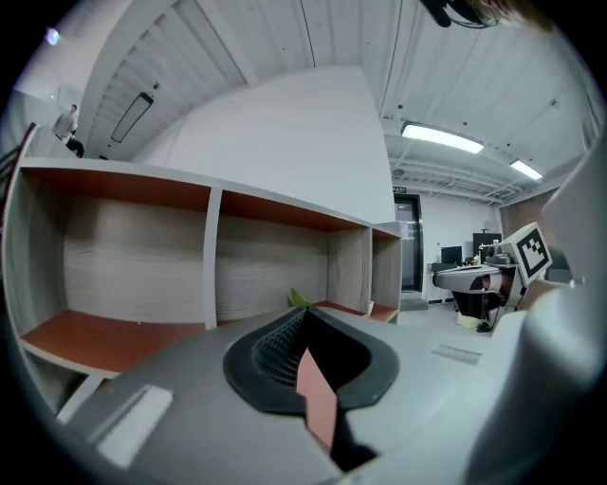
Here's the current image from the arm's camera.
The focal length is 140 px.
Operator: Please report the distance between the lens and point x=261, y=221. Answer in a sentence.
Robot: Point x=261, y=221 has a depth from the camera of 0.292 m.
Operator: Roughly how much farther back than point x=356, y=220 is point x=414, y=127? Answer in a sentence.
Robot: With point x=356, y=220 set to zero depth, point x=414, y=127 sits at 0.719 m.
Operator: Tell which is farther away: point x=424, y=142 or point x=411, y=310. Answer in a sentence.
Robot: Between point x=424, y=142 and point x=411, y=310, the greater distance from the camera belongs to point x=411, y=310.
